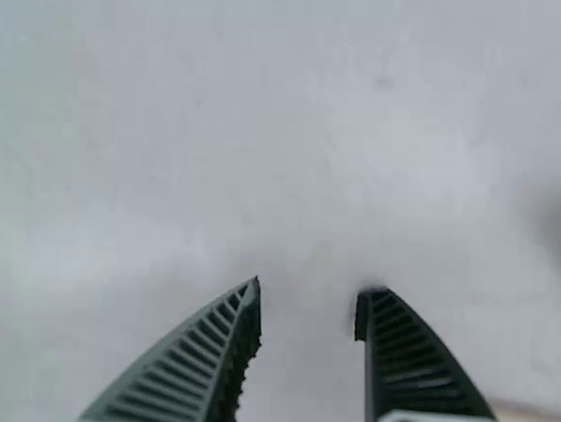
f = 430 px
1. Can you estimate how far point x=547, y=386 is from point x=239, y=142, in centimetres?
14.6
2. What is the true 3D distance from point x=386, y=372 to point x=324, y=153, in centimetres?
7.0
3. Does point x=547, y=386 appear closer to the camera than point x=536, y=117 in this picture? (yes/no)
No.
